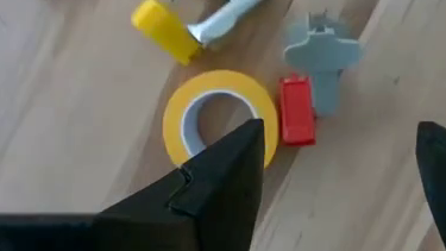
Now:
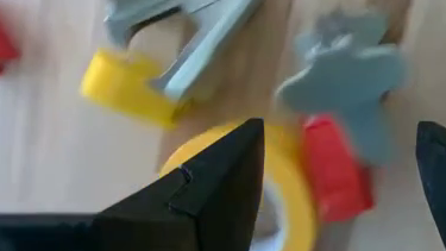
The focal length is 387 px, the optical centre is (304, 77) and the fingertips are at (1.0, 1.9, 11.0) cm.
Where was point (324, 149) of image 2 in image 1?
[293, 100]
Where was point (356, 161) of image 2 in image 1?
[313, 110]
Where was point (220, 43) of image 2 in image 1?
[242, 14]
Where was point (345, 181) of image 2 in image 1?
[304, 121]
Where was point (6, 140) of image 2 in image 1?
[35, 44]
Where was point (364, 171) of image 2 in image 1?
[315, 119]
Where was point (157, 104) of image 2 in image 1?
[185, 44]
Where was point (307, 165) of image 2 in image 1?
[280, 107]
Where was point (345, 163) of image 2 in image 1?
[307, 112]
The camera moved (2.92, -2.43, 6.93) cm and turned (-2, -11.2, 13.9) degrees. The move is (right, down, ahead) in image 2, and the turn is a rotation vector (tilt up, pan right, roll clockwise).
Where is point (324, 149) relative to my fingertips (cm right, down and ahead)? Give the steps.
Match in image 1: (293, 100)
Lens distortion: small
Corrected for the turn = (293, 100) rotated by (2, 11.2, -13.9) degrees = (373, 80)
Disparity in y = 80 - 149 = -69 px
Pixels from centre = 80 - 77 = 3 px
Depth = (focal length × move down - pixels from centre × move ahead) / disparity = (387 × (-2.43) - 3 × 6.93) / (-69) = (-940.41 - 20.79) / (-69) = -961.2 / (-69) = 13.9 cm
Right of the camera = (x - centre x) × depth / focal length = (324 - 304) × 13.9 / 387 = 0.7 cm
Down from the camera = (y - centre y) × depth / focal length = (149 - 77) × 13.9 / 387 = 2.6 cm
From the fingertips = (right, down, depth) - fingertips = (0.7, 2.6, 13.9) - (1.0, 1.9, 11.0) = (-0.3, 0.7, 2.9) cm
Between the fingers? no
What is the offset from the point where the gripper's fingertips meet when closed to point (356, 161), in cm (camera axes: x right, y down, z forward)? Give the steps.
Match in image 1: (313, 110)
Lens distortion: small
Corrected for the turn = (313, 110) rotated by (2, 11.2, -13.9) degrees = (395, 85)
Disparity in y = 85 - 161 = -76 px
Pixels from centre = 85 - 77 = 8 px
Depth = (focal length × move down - pixels from centre × move ahead) / disparity = (387 × (-2.43) - 8 × 6.93) / (-76) = (-940.41 - 55.44) / (-76) = -995.85 / (-76) = 13.1 cm
Right of the camera = (x - centre x) × depth / focal length = (356 - 304) × 13.1 / 387 = 1.8 cm
Down from the camera = (y - centre y) × depth / focal length = (161 - 77) × 13.1 / 387 = 2.8 cm
From the fingertips = (right, down, depth) - fingertips = (1.8, 2.8, 13.1) - (1.0, 1.9, 11.0) = (0.8, 0.9, 2.1) cm
Between the fingers? no
